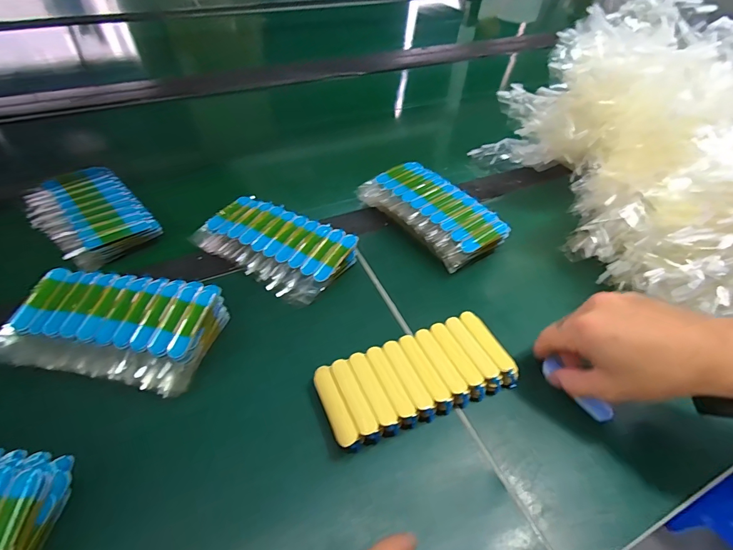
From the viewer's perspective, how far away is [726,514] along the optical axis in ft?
2.602

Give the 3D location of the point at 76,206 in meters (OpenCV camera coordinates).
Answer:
(-0.312, -0.074, 0.424)

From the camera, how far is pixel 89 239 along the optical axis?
0.393m

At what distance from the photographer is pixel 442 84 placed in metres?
1.665

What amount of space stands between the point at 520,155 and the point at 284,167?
5.192ft

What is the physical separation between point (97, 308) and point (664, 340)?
1.386ft

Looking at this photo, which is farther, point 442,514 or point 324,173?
point 324,173

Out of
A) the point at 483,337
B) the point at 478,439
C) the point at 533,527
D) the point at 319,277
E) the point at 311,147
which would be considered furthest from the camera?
the point at 311,147

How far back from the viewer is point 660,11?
0.403 m

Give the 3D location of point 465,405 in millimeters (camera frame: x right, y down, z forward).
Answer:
(80, 105, 318)

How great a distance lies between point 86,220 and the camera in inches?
16.18

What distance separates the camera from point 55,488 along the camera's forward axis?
0.805 ft

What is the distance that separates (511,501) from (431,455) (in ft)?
0.197

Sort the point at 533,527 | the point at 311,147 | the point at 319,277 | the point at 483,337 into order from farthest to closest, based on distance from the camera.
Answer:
the point at 311,147, the point at 319,277, the point at 483,337, the point at 533,527

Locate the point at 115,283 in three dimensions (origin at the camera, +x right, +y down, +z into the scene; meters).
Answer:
(-0.216, 0.007, 0.340)

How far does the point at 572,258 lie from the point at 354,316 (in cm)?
25.5

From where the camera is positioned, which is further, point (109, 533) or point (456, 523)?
point (109, 533)

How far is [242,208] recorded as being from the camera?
1.446 feet

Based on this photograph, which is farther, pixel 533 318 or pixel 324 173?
pixel 324 173

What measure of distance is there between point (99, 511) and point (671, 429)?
18.61 inches

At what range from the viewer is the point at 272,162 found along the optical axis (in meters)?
1.912

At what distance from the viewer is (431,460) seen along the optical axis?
288 millimetres

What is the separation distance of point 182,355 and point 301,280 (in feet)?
0.401
